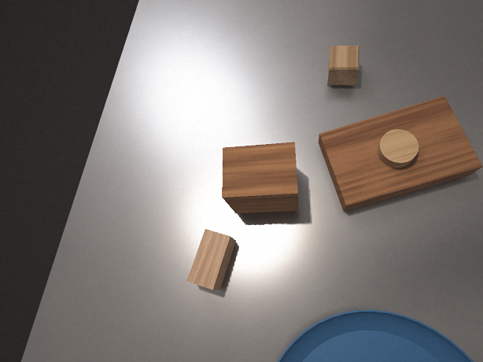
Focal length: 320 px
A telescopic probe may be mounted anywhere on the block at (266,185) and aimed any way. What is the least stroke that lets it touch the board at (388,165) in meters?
Approximately 0.03 metres

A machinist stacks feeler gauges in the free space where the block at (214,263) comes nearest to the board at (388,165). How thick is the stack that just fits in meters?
Approximately 0.10 metres

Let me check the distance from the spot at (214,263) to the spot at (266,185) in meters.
Approximately 0.08 metres

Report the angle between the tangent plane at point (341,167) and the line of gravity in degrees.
Approximately 90°

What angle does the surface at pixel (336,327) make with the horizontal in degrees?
Approximately 30°

